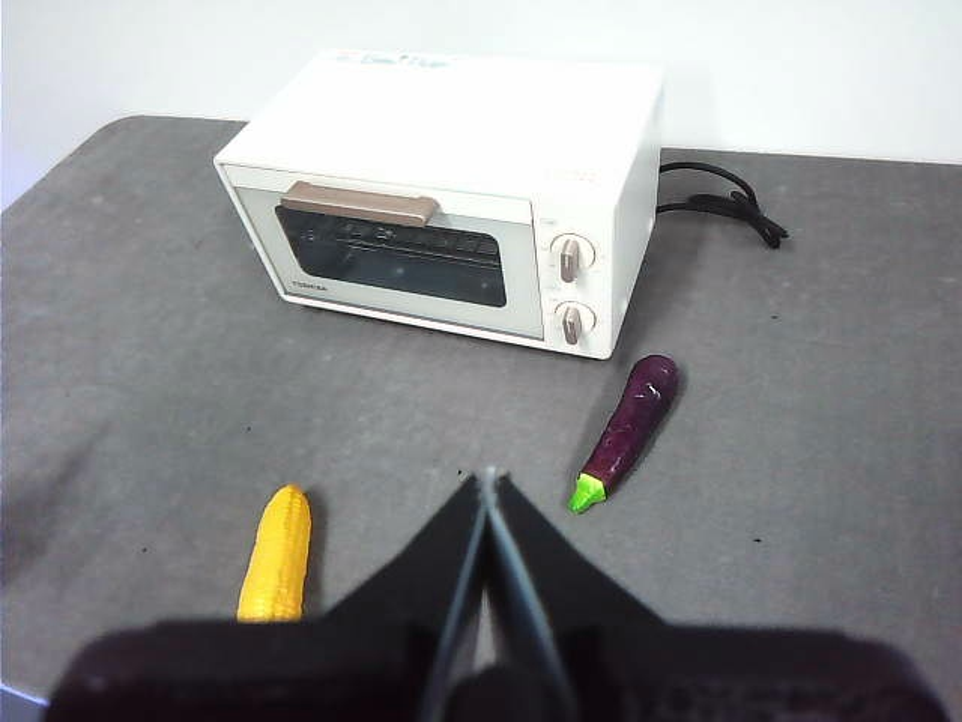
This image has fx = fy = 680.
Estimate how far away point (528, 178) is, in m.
0.522
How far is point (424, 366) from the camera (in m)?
0.681
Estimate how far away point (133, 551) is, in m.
0.577
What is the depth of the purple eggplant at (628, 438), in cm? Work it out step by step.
True size ≈ 3.5 cm
Edges: (606, 427), (643, 446)
Size in pixels = √((643 - 606)² + (446 - 427)²) = 42 px
Distance from the camera = focal length · true size / size in pixels = 680 · 3.5 / 42 = 56.7 cm
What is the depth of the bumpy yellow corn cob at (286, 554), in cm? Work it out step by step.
True size ≈ 4.1 cm
Edges: (253, 551), (307, 557)
Size in pixels = √((307 - 253)² + (557 - 551)²) = 54 px
Distance from the camera = focal length · true size / size in pixels = 680 · 4.1 / 54 = 51.6 cm
